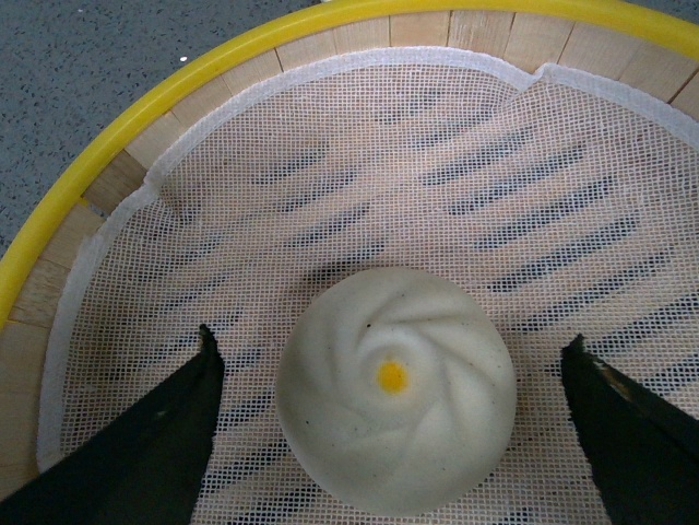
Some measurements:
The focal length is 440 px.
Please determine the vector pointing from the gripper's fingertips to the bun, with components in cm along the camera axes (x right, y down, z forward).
(0.0, 0.3, -1.6)

